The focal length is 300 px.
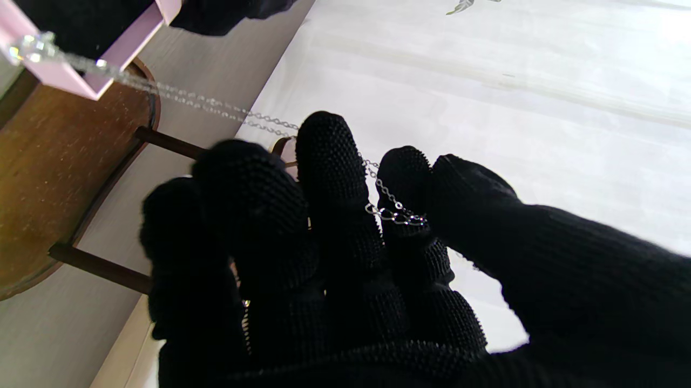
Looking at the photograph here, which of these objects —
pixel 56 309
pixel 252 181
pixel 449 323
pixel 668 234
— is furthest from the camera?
pixel 668 234

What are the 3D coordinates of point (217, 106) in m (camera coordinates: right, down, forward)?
(-0.210, -0.132, 0.459)

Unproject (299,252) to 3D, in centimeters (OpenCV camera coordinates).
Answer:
(-1.3, 1.6, 7.5)

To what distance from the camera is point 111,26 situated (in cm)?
17.4

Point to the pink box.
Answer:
(132,51)

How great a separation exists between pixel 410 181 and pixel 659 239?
0.618 metres

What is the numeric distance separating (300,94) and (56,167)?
15.65 inches

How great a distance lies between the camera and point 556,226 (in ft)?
0.200

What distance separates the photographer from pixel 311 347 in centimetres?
7.6

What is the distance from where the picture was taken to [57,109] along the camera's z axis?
0.745ft

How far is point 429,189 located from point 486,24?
69.7 centimetres

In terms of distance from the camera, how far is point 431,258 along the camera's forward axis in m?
0.107

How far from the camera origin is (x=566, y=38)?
0.609 m

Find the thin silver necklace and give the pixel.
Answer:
(397,215)

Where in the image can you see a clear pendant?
[29, 47]

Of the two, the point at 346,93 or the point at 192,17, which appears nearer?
the point at 192,17

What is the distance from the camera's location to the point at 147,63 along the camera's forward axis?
0.999 feet

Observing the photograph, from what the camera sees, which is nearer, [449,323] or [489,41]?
[449,323]

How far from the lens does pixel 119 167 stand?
12.09 inches
